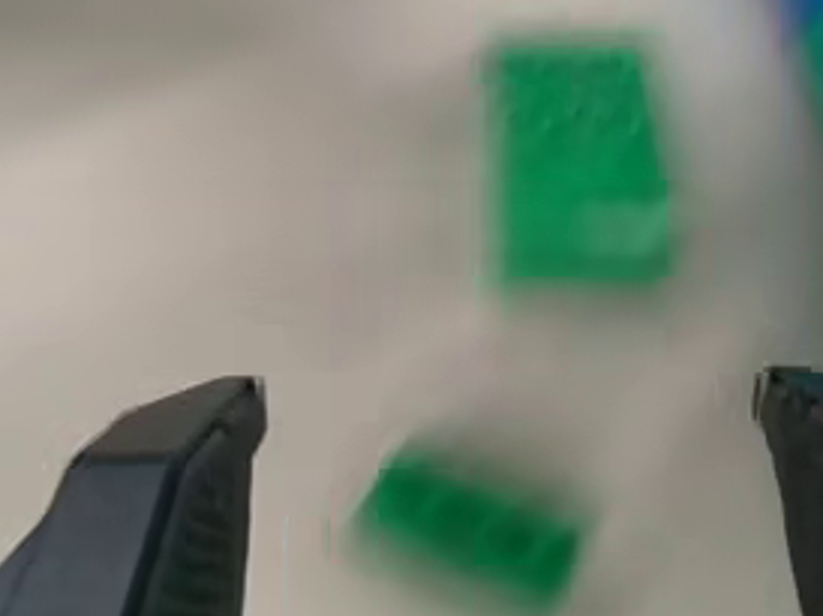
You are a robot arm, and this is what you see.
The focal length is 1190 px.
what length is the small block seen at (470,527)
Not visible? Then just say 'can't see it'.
3.2 cm
